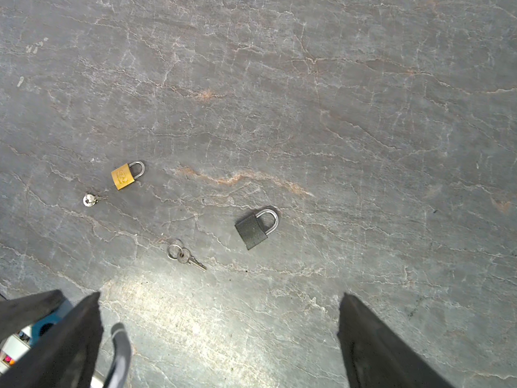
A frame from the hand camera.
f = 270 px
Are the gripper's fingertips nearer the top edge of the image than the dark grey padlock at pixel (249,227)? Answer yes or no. No.
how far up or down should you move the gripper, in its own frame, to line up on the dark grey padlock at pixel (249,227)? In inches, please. In the tool frame, the vertical correction needed to align with the dark grey padlock at pixel (249,227) is 5.3 in down.
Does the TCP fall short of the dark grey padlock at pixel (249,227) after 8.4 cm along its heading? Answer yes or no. yes
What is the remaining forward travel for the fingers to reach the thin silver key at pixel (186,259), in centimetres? 18.5 cm more.
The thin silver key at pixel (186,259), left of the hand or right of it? It's left for the thin silver key at pixel (186,259).
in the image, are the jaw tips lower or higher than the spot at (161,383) The jaw tips are higher in the image.
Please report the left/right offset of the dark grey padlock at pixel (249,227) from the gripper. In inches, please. Estimate: 1.5 in to the right.
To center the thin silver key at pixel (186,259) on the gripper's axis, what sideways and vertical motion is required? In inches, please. Aligning the claw with the thin silver key at pixel (186,259) in the tool frame takes 1.5 in to the left and 6.8 in down.
